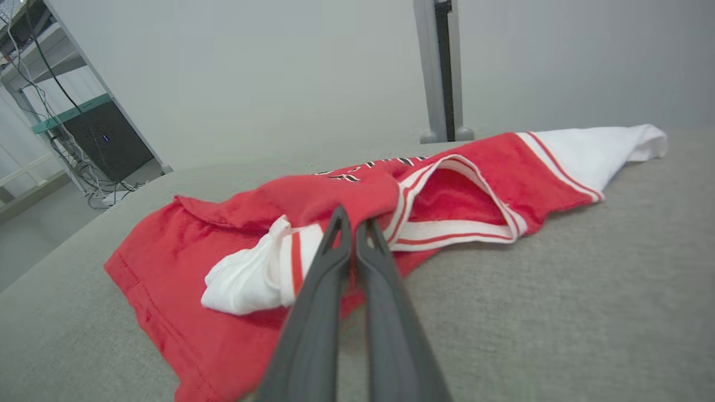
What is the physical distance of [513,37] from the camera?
476 mm

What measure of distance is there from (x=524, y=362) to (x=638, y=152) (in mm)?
215

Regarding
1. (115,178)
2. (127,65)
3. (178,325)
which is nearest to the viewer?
(178,325)

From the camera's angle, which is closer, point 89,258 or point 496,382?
point 496,382

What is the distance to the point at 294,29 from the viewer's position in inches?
22.98

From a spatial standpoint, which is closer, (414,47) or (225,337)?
(225,337)

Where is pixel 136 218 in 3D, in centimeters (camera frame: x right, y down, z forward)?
(-34.5, 3.2, 42.6)

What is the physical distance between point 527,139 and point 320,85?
521 mm

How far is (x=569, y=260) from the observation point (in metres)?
0.171

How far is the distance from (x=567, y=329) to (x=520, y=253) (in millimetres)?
54

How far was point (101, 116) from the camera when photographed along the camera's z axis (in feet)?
4.723

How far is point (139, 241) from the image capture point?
11.82 inches

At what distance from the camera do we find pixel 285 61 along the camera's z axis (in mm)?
633

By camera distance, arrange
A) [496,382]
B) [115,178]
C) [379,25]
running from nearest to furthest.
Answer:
[496,382]
[379,25]
[115,178]

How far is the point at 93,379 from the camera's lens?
197mm

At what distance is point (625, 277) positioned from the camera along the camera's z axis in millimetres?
153

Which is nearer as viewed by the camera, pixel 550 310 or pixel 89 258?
pixel 550 310

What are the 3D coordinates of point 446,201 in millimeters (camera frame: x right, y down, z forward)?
(72, 2, 219)

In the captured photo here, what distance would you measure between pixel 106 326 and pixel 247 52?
0.620 metres

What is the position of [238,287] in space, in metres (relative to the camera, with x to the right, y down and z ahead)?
(-0.076, 0.058, 0.179)

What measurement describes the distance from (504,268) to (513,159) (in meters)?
0.090

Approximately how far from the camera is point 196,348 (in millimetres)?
186

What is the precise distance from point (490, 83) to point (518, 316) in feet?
1.670
